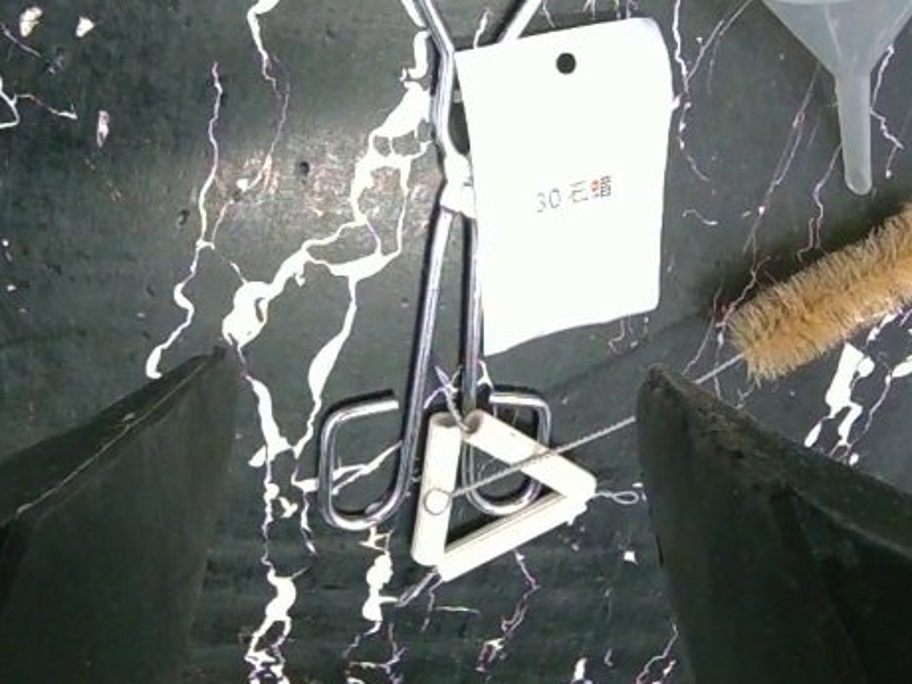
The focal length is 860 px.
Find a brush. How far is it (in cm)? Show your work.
Pixel: (881, 274)
Opposite edges: (847, 248), (887, 314)
Apparent size = sqrt((887 - 847)**2 + (314 - 248)**2) = 77 px
Actual size ~ 2.5 cm
Depth = focal length * actual size / apparent size = 860 * 2.5 / 77 = 27.9 cm
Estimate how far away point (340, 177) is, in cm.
23.2
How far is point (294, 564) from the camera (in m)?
0.283
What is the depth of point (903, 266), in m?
0.277
